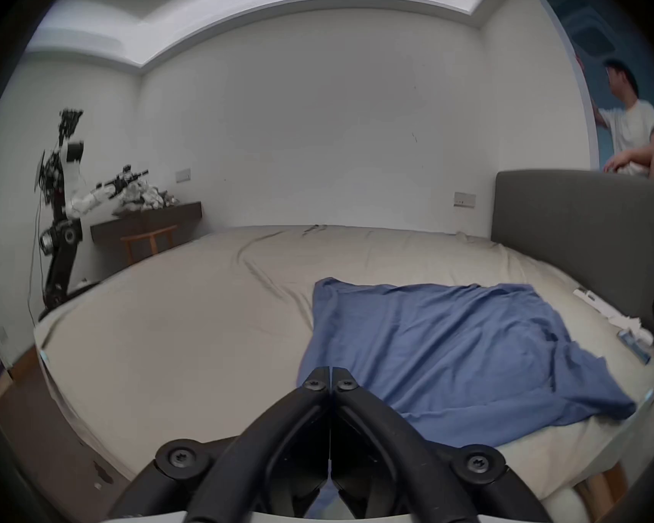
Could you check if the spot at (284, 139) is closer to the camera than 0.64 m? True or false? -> False.
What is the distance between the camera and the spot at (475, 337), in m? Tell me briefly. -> Roughly 0.33 m from the viewpoint.
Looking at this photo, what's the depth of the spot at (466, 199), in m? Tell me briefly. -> Maybe 1.30 m.
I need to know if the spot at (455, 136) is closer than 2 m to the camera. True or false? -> True.
